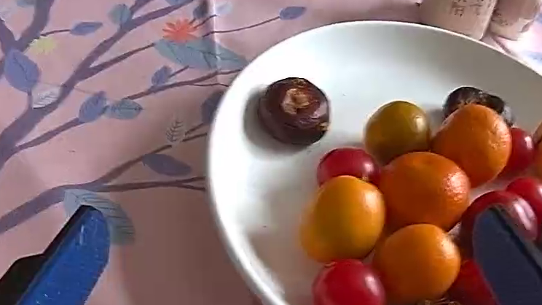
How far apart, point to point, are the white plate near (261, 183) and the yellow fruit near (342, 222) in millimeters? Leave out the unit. 54
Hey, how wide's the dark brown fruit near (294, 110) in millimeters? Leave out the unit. 40
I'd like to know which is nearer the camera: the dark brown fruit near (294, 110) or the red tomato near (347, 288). red tomato
